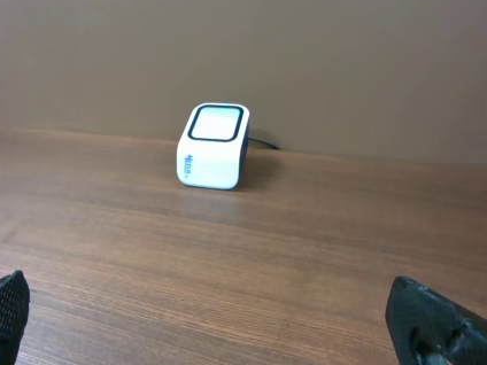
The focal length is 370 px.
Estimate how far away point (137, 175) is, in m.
0.58
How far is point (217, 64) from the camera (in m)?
0.62
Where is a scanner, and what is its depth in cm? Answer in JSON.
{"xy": [214, 148], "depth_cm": 51.5}
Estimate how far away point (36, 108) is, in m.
0.77
